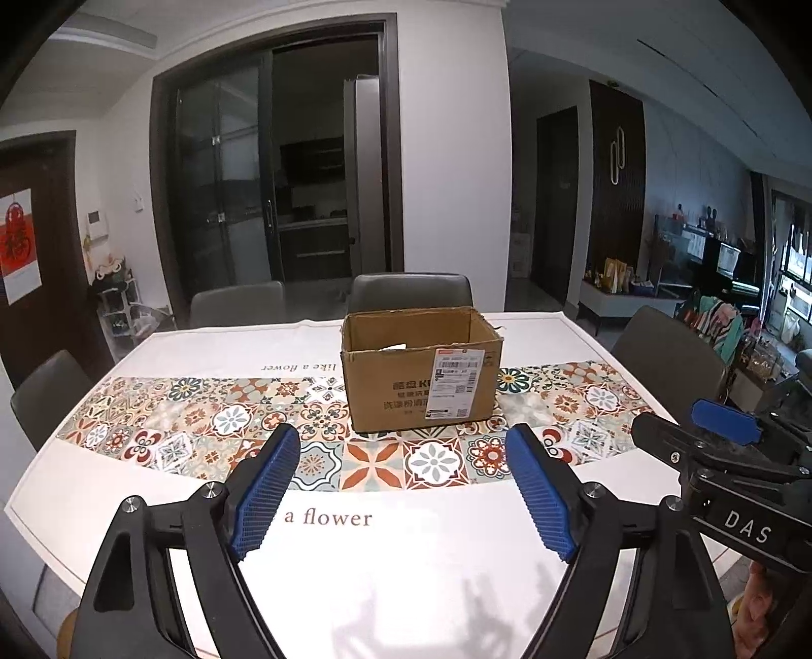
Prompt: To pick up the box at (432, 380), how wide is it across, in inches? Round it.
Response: 9 inches.

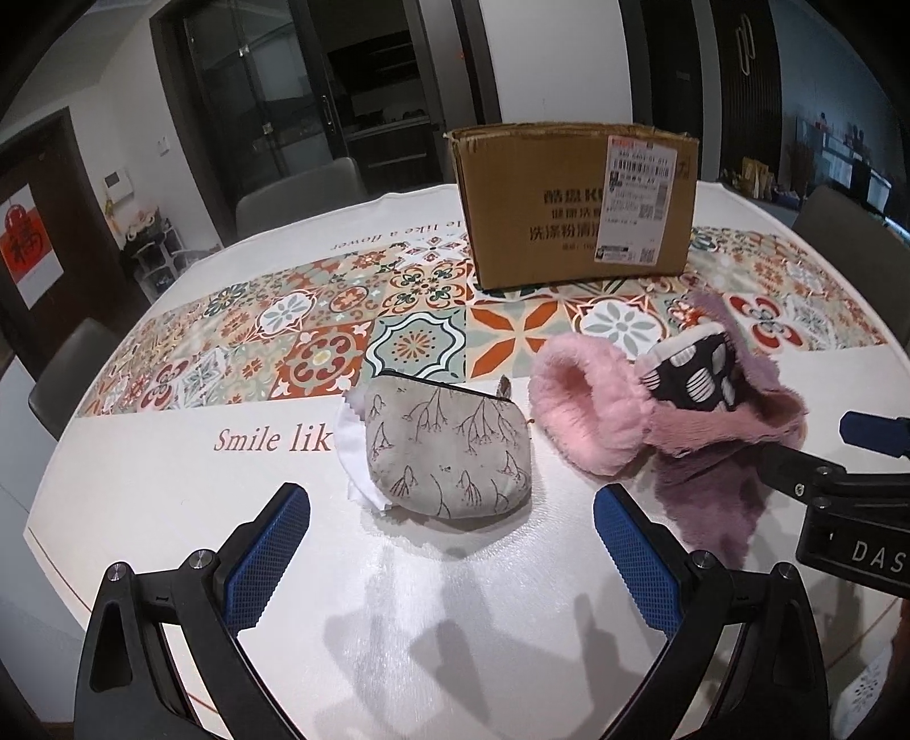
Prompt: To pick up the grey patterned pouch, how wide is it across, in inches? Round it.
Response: 3 inches.

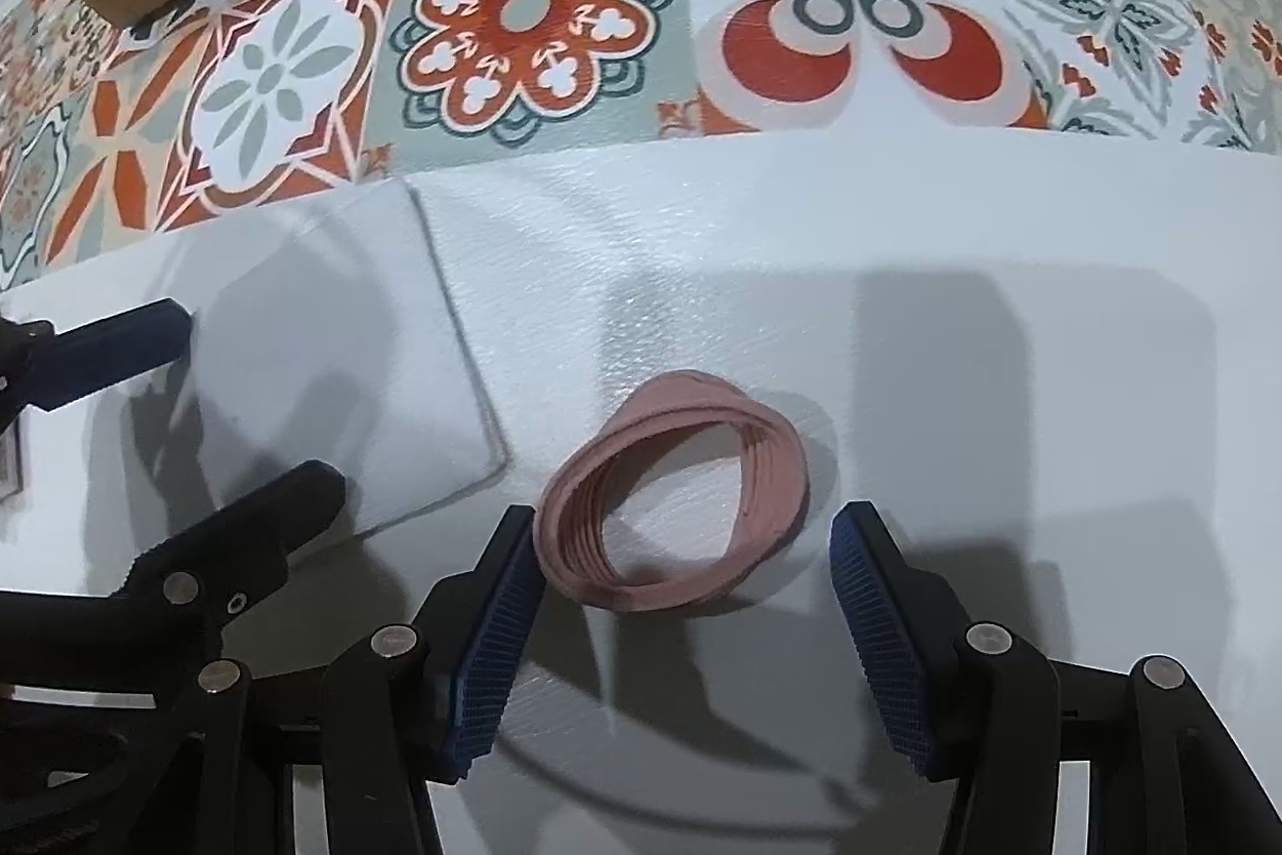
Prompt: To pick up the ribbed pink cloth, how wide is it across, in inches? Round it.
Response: 2 inches.

